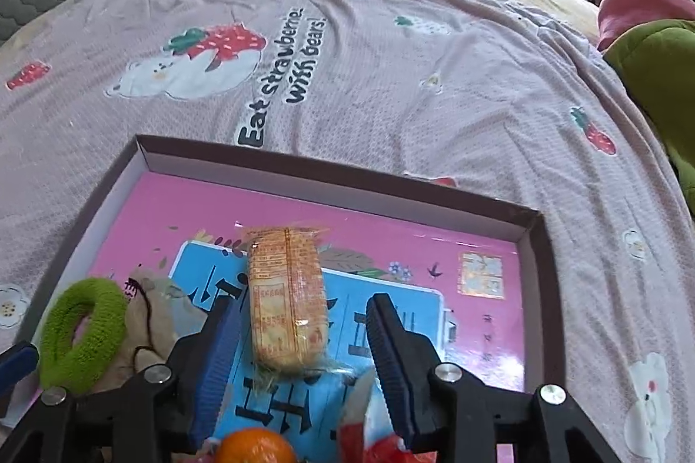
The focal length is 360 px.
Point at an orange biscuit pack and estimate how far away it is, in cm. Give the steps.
Location: (289, 300)
Endpoints: (249, 303), (326, 300)
Apparent span = √((326 - 249)² + (303 - 300)²) = 77 px
Physical span ≈ 3.8 cm
Depth = focal length · physical span / apparent span = 360 · 3.8 / 77 = 17.8 cm
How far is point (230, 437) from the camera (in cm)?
13.4
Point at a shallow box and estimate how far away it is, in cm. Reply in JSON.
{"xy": [539, 271], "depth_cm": 19.9}
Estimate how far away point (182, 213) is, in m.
0.236
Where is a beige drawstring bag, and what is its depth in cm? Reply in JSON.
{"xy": [159, 324], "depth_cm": 14.1}
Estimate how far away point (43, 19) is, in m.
0.472
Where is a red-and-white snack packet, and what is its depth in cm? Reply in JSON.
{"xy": [377, 453], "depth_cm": 11.5}
